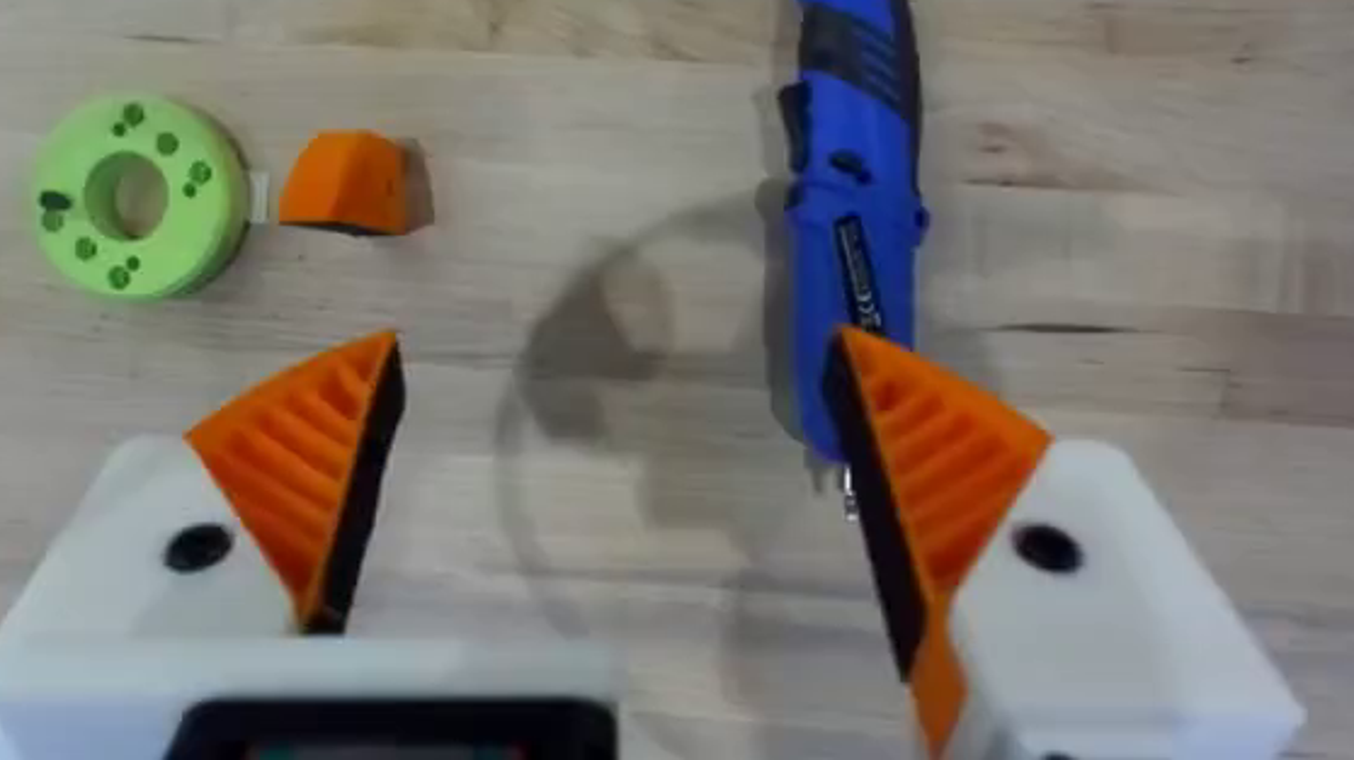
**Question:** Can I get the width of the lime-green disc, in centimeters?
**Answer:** Roughly 9.0 cm.

